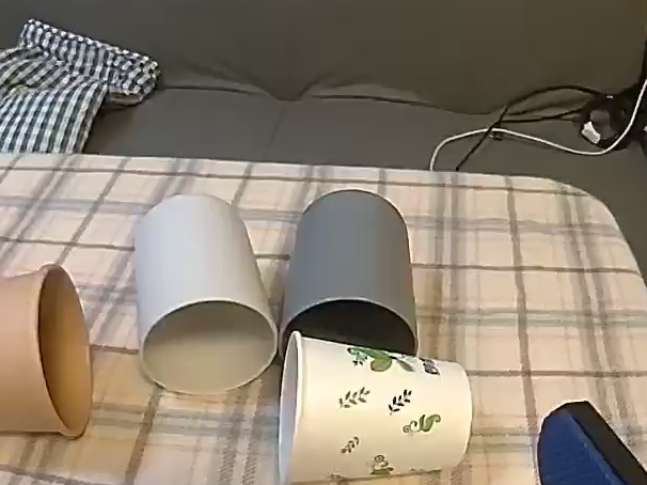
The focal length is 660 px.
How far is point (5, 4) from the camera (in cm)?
112.2
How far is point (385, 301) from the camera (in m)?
0.314
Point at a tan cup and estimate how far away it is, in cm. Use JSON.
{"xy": [10, 343], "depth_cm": 28.3}
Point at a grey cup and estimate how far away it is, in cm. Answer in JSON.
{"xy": [348, 276], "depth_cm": 32.7}
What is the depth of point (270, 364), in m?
0.367
